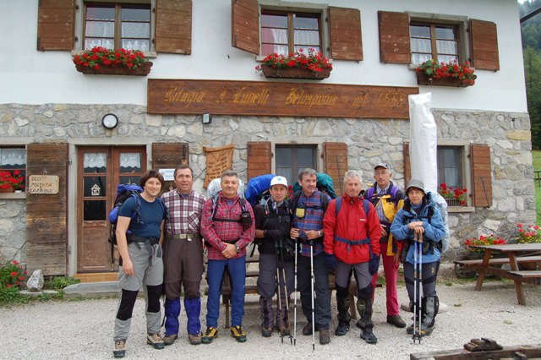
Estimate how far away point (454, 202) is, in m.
7.61
